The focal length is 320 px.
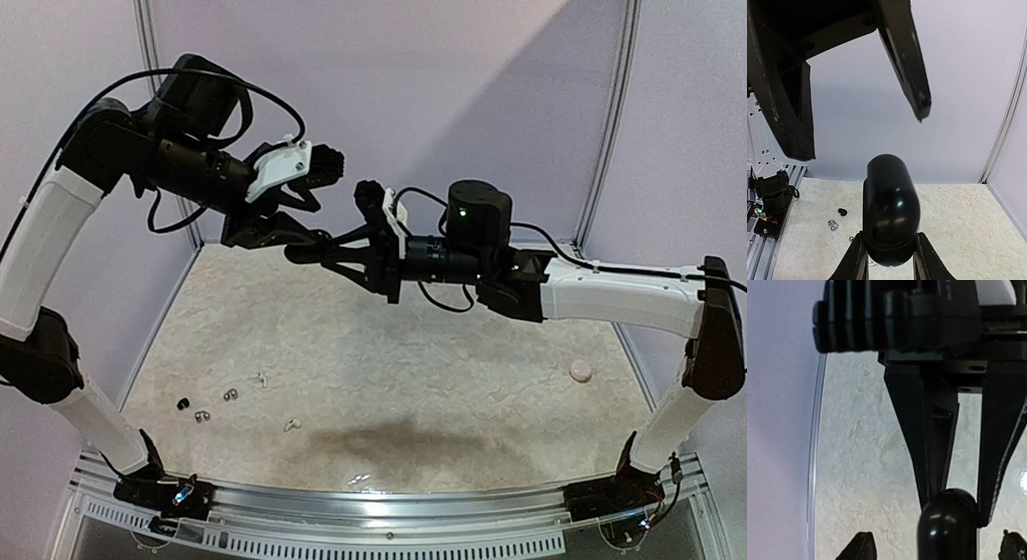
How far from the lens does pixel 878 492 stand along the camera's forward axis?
2.016 ft

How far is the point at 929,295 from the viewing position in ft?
0.209

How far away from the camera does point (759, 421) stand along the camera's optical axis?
669 mm

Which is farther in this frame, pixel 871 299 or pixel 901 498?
pixel 901 498

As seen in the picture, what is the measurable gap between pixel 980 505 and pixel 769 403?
2.099ft

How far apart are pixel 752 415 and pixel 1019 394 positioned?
2.089 ft

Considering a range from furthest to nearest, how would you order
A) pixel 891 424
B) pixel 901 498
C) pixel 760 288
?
pixel 760 288 > pixel 891 424 > pixel 901 498

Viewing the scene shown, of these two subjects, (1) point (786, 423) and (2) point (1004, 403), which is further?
(1) point (786, 423)

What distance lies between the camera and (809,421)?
0.782 meters

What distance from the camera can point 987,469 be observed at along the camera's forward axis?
13.6 centimetres

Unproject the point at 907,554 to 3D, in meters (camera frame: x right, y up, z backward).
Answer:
(0.032, -0.250, -0.551)

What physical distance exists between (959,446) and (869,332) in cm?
48.0

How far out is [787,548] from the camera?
687 mm

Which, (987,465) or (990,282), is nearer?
(990,282)

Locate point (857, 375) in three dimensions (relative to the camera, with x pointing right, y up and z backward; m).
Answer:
(-0.066, 0.098, -0.704)

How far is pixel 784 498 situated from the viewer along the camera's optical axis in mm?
701

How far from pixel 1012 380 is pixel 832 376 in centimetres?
66.4

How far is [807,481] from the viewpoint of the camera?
0.756 metres

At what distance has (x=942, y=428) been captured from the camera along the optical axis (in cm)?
17.2

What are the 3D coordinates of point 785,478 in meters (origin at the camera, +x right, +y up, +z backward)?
(-0.238, -0.139, -0.710)

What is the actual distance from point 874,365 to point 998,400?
567mm

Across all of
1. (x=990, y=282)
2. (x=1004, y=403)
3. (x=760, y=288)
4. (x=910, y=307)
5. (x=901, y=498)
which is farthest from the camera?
(x=760, y=288)

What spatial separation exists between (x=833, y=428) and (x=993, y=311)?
2.039 feet
